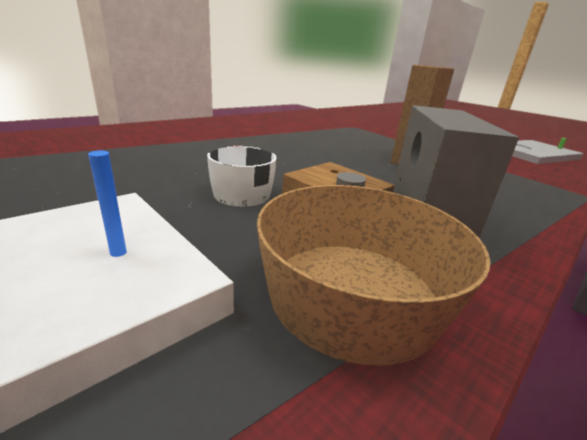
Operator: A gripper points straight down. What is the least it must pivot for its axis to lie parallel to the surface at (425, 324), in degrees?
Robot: 10
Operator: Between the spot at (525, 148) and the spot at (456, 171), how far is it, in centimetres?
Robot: 44.3
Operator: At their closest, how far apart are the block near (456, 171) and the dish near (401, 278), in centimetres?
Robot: 1.2
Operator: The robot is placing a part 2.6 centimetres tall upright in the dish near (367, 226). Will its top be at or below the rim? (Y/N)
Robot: Y
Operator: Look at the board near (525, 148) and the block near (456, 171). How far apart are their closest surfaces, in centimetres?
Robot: 28.8
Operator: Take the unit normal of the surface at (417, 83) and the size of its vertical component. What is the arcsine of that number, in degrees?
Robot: 0
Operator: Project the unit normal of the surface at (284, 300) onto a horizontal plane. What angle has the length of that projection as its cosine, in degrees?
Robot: 11
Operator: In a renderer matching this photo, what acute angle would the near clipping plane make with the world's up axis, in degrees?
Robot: 27
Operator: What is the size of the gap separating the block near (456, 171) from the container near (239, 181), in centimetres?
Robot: 10.9
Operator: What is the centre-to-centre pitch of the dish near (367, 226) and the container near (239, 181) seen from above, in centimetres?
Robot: 15.1
